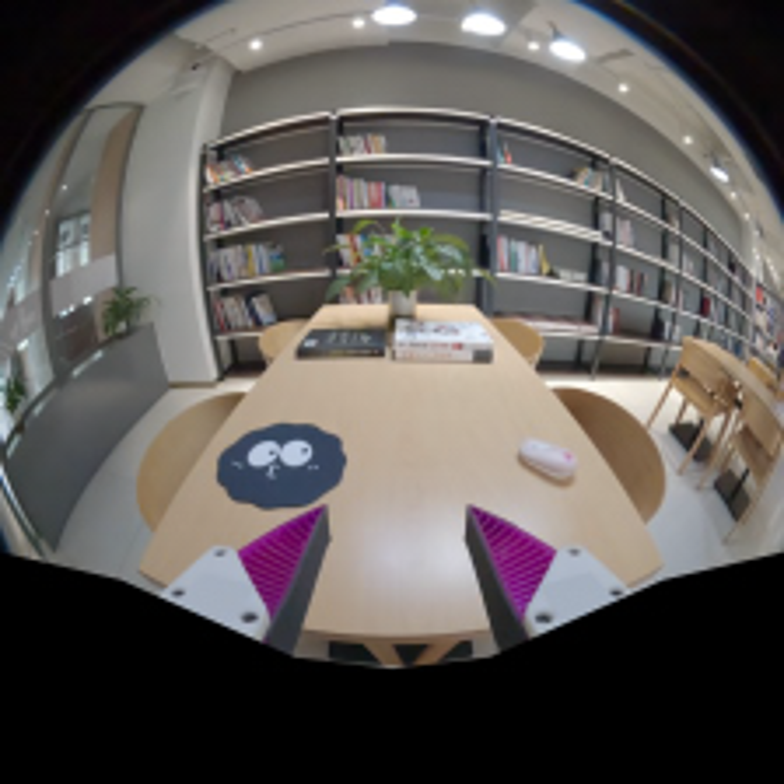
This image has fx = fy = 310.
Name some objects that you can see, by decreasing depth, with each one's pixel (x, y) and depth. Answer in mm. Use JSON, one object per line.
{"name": "wooden chair", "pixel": [526, 341], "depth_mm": 1139}
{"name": "wooden chair", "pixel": [271, 341], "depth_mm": 1127}
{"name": "black book", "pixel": [320, 341], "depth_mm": 860}
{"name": "green potted plant", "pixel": [400, 260], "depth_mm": 846}
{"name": "wooden chair", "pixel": [180, 442], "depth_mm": 573}
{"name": "wooden chair", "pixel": [624, 442], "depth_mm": 557}
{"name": "black mouse pad", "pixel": [271, 467], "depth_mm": 441}

